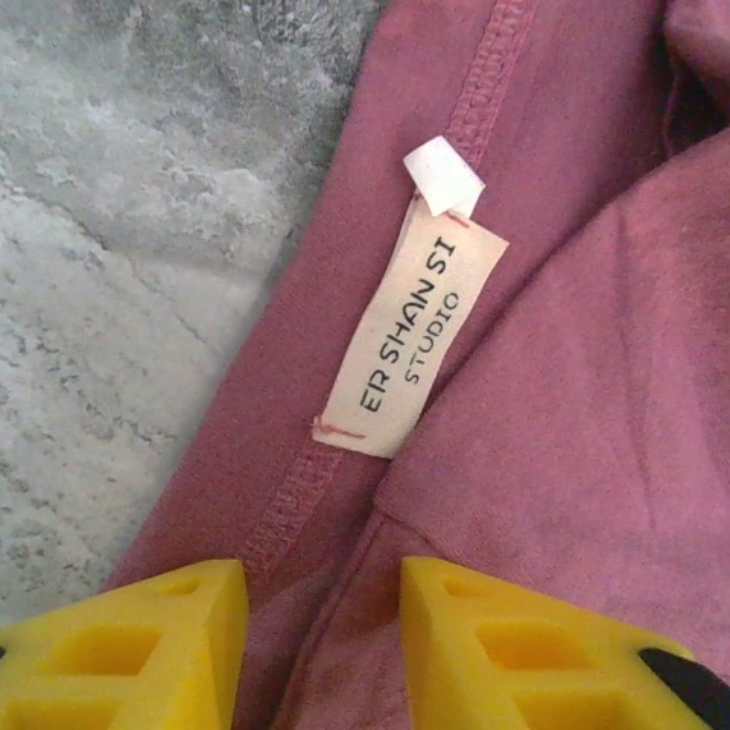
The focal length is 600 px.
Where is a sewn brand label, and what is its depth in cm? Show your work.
Location: (446, 257)
Opposite edges: (358, 450), (462, 217)
Size in pixels = √((462 − 358)² + (450 − 217)²) = 255 px
Physical size ≈ 4.2 cm
Distance = focal length × physical size ÷ size in pixels = 600 × 4.2 ÷ 255 = 9.9 cm
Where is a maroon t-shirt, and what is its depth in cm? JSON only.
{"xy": [595, 457], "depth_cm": 10.8}
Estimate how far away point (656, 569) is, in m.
0.117
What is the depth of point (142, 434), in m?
0.086
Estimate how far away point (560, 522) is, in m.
0.108
